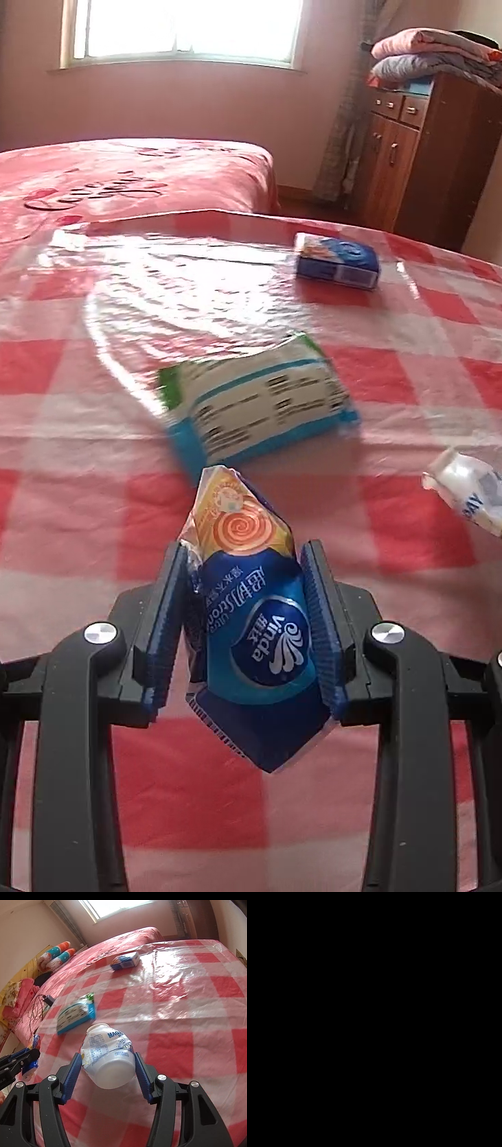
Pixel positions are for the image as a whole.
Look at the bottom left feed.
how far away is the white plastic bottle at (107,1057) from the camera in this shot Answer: ~0.099 metres.
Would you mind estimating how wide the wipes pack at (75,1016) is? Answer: ~0.048 metres.
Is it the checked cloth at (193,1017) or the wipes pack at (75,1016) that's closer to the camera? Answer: The checked cloth.
